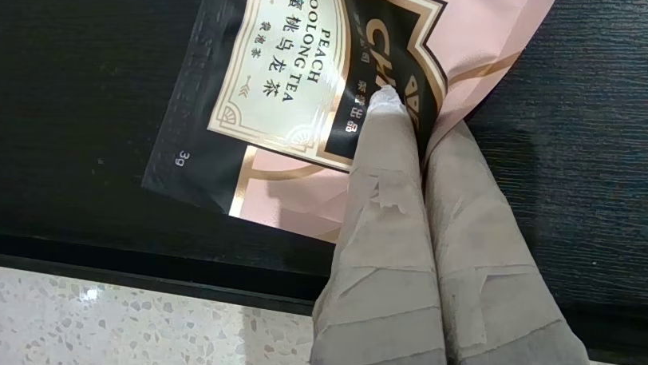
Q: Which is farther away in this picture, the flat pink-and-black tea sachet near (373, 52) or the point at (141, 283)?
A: The point at (141, 283) is the farther one.
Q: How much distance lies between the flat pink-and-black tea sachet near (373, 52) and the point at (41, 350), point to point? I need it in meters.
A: About 0.180 m apart.
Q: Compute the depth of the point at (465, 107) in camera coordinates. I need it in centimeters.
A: Its depth is about 11.4 cm.
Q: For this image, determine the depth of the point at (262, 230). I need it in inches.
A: 6.0 in or so.
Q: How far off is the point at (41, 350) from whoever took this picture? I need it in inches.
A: The camera is 8.4 in from the point at (41, 350).
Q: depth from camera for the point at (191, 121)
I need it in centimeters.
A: About 14.7 cm.
